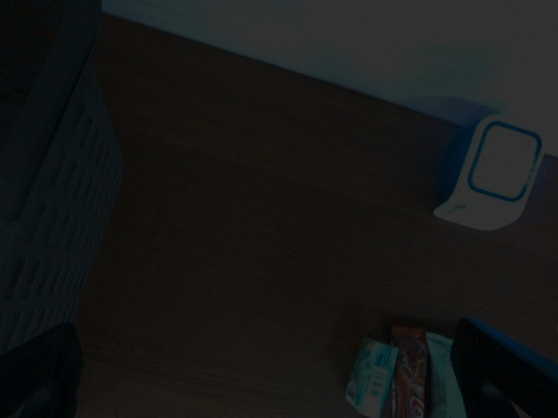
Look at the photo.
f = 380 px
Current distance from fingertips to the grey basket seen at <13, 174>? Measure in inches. Around 6 inches
